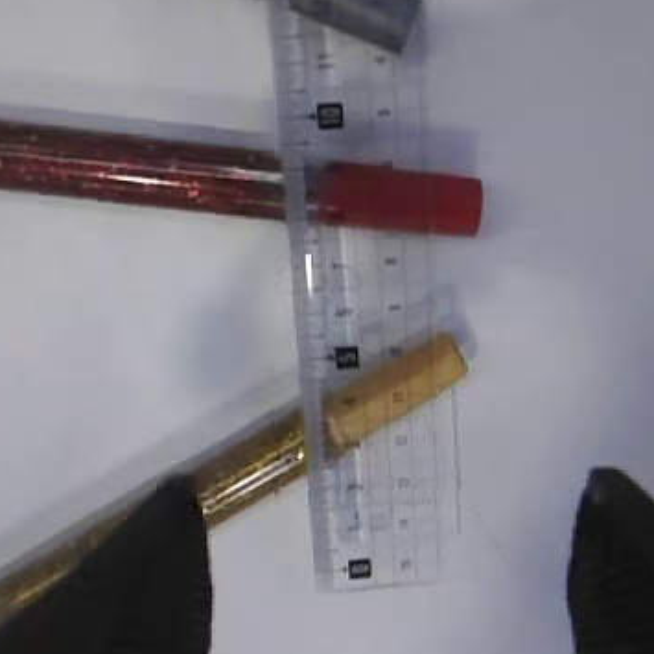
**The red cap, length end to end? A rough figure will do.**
approx. 3 cm

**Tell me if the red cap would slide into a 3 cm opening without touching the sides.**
yes

